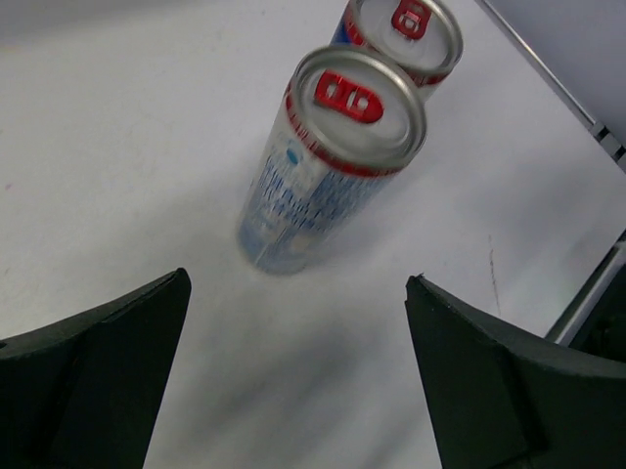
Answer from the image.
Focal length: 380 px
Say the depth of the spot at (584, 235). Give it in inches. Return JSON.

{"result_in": 13.5}

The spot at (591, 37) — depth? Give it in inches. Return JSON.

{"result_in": 17.0}

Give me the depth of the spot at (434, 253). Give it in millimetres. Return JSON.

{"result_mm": 285}

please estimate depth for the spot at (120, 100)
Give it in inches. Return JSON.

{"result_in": 9.8}

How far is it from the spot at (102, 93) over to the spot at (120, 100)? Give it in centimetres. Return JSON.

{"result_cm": 1.2}

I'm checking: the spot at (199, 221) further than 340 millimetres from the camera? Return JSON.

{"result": false}

